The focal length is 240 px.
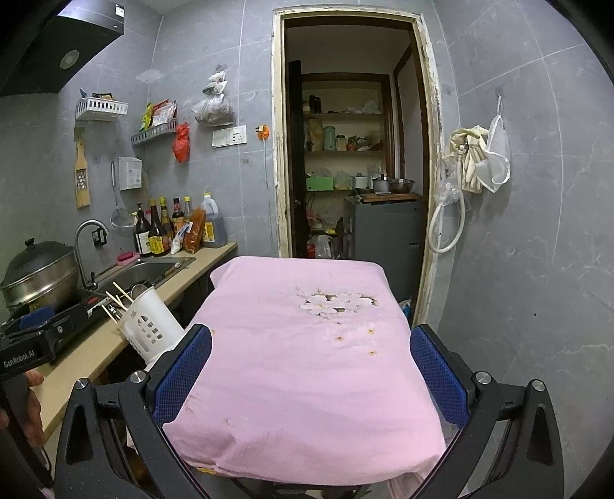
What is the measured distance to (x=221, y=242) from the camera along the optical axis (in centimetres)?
103.1

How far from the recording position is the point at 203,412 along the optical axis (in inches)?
10.00

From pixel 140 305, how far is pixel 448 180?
3.405ft

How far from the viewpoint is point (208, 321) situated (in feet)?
1.627

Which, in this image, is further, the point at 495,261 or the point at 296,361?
the point at 495,261

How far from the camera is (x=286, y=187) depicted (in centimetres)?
102.1

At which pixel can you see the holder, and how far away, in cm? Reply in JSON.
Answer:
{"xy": [152, 327], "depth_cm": 34.6}

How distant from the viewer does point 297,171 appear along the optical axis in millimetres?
1769

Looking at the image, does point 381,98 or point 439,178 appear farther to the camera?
point 381,98

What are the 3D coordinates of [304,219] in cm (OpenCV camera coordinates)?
(-3.4, -31.3, 188.4)

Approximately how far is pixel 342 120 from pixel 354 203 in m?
1.212

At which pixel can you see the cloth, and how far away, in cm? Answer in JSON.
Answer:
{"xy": [307, 364], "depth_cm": 37.2}

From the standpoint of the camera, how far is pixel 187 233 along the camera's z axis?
3.155 feet

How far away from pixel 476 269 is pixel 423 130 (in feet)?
2.279

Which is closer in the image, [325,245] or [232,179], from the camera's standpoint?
[232,179]

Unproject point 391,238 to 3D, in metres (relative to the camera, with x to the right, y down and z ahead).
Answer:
(0.508, -0.126, 1.392)

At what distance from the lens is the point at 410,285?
1497 mm

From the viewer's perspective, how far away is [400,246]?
141.1 cm

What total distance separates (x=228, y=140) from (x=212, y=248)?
49.8 centimetres
